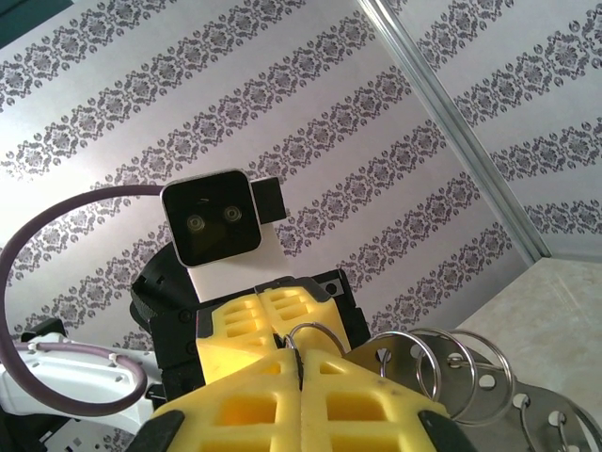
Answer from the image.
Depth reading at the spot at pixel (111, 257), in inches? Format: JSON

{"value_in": 27.9}

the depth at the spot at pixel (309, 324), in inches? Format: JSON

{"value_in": 4.6}

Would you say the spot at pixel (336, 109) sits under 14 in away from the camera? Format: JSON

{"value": false}

